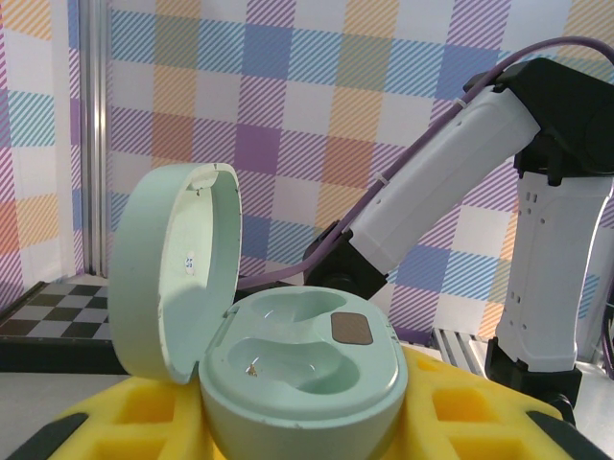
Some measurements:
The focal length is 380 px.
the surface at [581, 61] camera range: 0.61 m.
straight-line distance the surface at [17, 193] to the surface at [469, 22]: 0.81 m.
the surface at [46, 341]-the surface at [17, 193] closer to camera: The surface at [46, 341].
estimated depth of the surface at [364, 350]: 0.07 m.
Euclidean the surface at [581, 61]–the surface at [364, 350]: 0.77 m.
